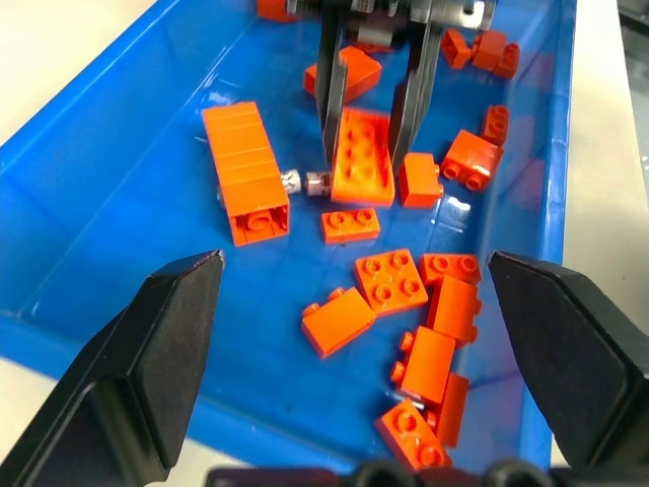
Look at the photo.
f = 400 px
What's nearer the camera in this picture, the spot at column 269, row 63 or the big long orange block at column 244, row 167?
The big long orange block at column 244, row 167
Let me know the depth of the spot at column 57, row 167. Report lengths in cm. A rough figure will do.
16cm
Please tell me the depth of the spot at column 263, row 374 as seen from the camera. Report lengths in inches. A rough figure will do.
7in
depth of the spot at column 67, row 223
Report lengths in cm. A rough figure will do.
18cm
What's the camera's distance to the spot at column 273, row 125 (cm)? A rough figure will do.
24cm
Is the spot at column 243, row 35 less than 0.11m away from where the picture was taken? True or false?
False
